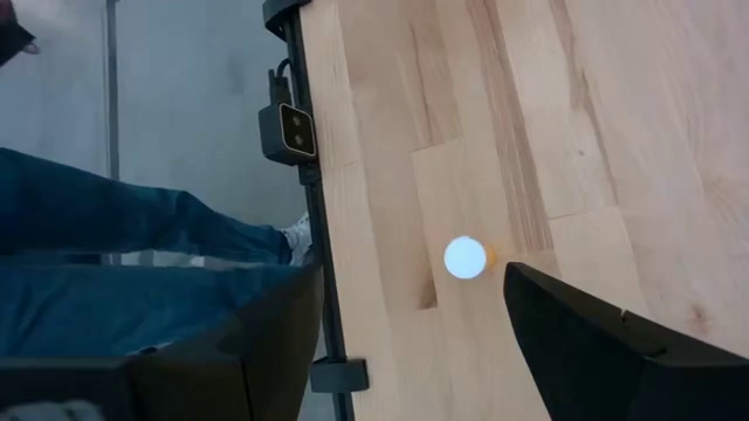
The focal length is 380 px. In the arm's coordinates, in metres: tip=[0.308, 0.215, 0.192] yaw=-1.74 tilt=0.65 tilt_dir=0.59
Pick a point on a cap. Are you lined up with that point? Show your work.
Cap: pixel (465, 257)
Going straight down, the gripper lands at: (511, 259)
Error right in the picture ≈ -0.020 m
Error up in the picture ≈ 0.003 m
Picture right, in the arm's axes = (cos(yaw), sin(yaw)) = (cos(-1.74), sin(-1.74)) = (-0.168, -0.986)
Picture up, in the arm's axes = (-sin(yaw), cos(yaw)) = (0.986, -0.168)
Move = error right · picture right + error up · picture up = -0.020 · (-0.168, -0.986) + 0.003 · (0.986, -0.168) = (0.006, 0.019) m
Goal = tip + move = (0.308, 0.215) + (0.006, 0.019) = (0.314, 0.234) m
Distance to move = √(0.006² + 0.019²) = 0.01992 m
Lined up (within 0.02 m)? 0.01992 < 0.02, so yes
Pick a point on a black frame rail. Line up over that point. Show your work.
Black frame rail: pixel (307, 186)
Going straight down, the gripper lands at: (511, 259)
Error right in the picture ≈ -0.188 m
Error up in the picture ≈ 0.068 m
Picture right, in the arm's axes = (cos(yaw), sin(yaw)) = (cos(-1.74), sin(-1.74)) = (-0.168, -0.986)
Picture up, in the arm's axes = (-sin(yaw), cos(yaw)) = (0.986, -0.168)
Move = error right · picture right + error up · picture up = -0.188 · (-0.168, -0.986) + 0.068 · (0.986, -0.168) = (0.099, 0.174) m
Goal = tip + move = (0.308, 0.215) + (0.099, 0.174) = (0.407, 0.389) m
Distance to move = √(0.099² + 0.174²) = 0.200 m
Lined up before the move (within 0.02 m)? 0.200 ≥ 0.02, so no
